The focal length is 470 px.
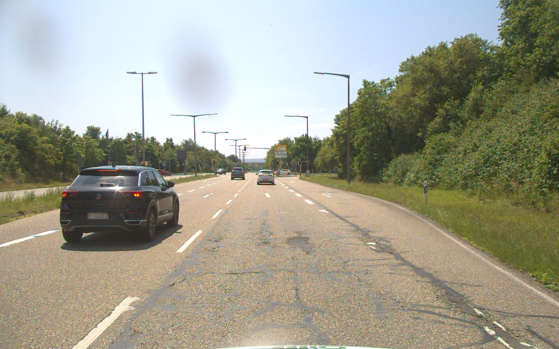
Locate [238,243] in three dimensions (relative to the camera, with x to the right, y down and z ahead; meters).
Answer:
(-0.94, 1.41, 9.59)

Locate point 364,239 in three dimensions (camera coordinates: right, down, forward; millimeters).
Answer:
(1709, 1392, 10063)

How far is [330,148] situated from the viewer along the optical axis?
212 feet

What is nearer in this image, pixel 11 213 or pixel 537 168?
pixel 11 213

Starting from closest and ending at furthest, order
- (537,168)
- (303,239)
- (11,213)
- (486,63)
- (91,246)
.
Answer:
1. (91,246)
2. (303,239)
3. (11,213)
4. (537,168)
5. (486,63)

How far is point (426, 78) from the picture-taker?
42336 mm

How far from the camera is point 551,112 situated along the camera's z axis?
52.2 feet

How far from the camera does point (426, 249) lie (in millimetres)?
8891

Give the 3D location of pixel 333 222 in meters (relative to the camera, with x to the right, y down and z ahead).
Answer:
(1.37, 1.36, 13.12)

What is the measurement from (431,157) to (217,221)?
22.8 meters

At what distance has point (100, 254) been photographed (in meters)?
8.30

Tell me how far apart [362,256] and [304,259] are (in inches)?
41.2

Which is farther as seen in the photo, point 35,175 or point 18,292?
point 35,175

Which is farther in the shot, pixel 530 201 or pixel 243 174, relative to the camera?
pixel 243 174

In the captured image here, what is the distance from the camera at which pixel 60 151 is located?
55.9 metres

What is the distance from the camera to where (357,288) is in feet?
19.9

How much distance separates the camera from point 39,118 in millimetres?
59896

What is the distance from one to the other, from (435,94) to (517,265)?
36120 mm

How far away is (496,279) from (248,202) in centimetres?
1501

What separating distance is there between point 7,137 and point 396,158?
1593 inches

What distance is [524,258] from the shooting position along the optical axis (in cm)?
749

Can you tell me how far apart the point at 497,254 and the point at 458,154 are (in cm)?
2232

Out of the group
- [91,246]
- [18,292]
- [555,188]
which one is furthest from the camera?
[555,188]
